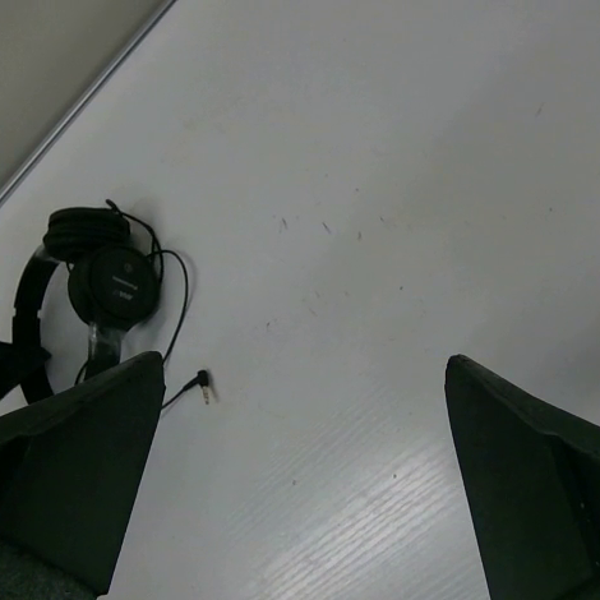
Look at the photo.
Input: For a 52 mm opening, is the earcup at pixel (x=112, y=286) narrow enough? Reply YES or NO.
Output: NO
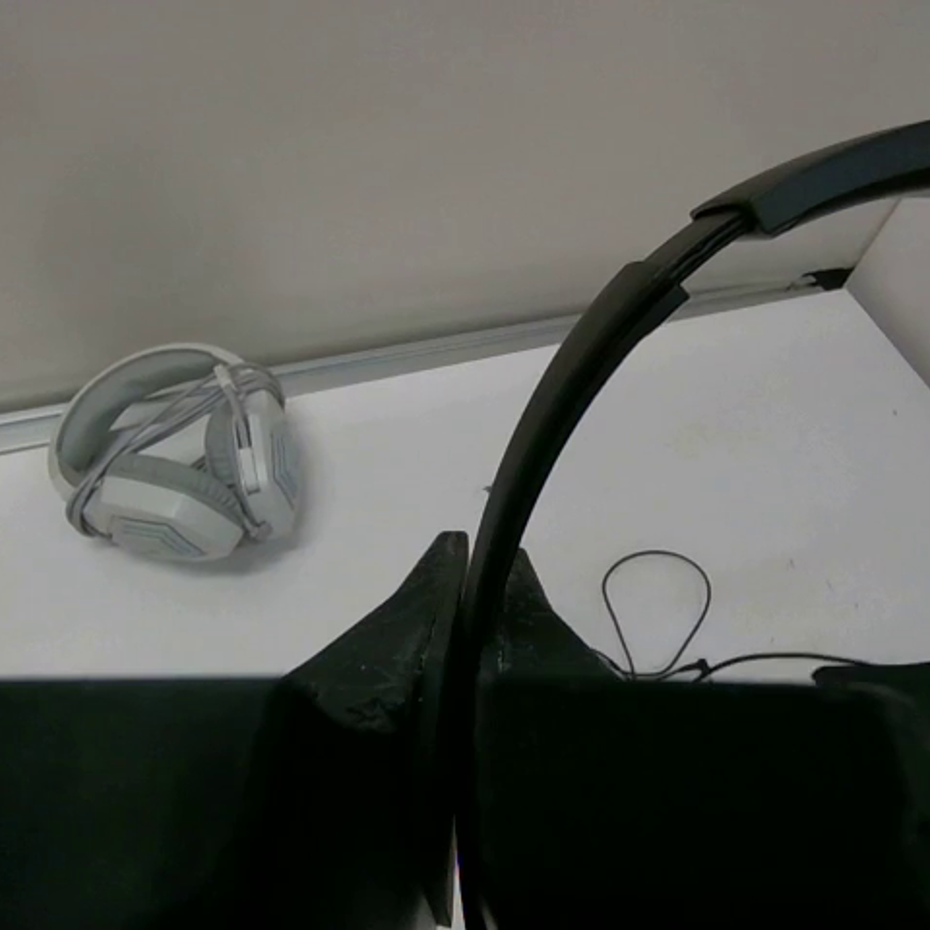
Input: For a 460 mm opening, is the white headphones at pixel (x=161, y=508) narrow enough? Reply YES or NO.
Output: YES
